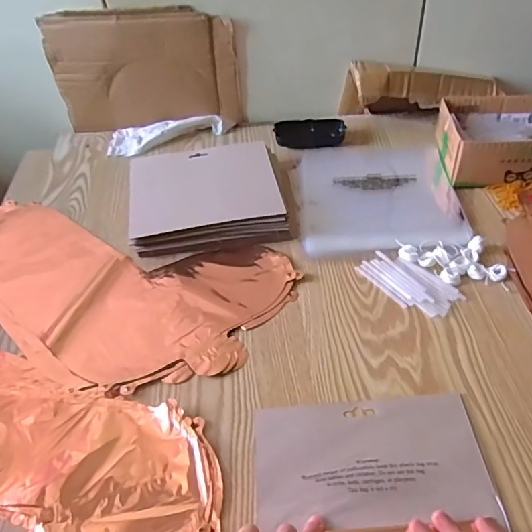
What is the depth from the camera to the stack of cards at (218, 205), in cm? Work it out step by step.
Edge pixels: (128, 209), (280, 188)
Real size across the view ≈ 20.5 cm
Size in pixels = sqrt((280 - 128)^2 + (209 - 188)^2) = 153 px
Focal length ≈ 480 px
Depth = focal length * real size / size in pixels = 480 * 20.5 / 153 = 64.3 cm
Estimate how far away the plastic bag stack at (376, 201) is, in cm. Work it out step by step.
Edge pixels: (299, 216), (459, 201)
Real size across the view ≈ 22.2 cm
Size in pixels = sqrt((459 - 299)^2 + (216 - 201)^2) = 161 px
Depth = focal length * real size / size in pixels = 480 * 22.2 / 161 = 66.2 cm
